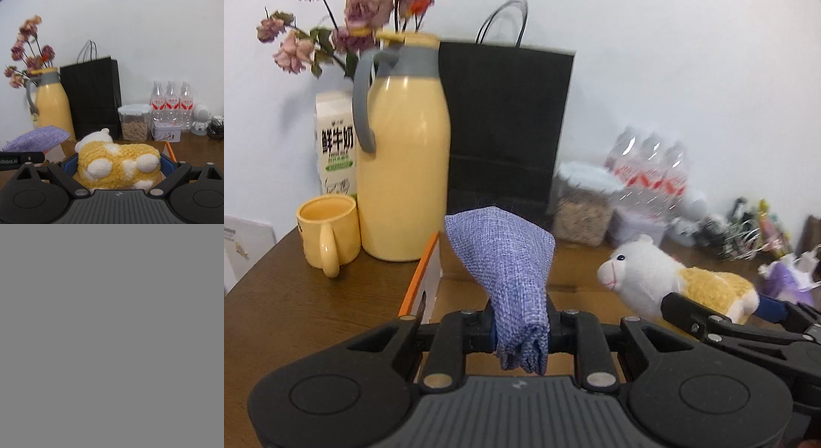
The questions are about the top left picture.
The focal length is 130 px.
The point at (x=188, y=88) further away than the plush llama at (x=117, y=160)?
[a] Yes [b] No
[a] Yes
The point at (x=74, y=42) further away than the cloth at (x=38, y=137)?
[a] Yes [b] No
[a] Yes
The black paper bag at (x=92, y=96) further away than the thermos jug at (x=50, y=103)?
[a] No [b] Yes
[b] Yes
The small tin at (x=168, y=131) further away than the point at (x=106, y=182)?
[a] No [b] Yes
[b] Yes
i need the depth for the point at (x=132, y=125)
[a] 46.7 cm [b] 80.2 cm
[a] 46.7 cm
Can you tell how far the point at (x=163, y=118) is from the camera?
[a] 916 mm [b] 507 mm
[b] 507 mm
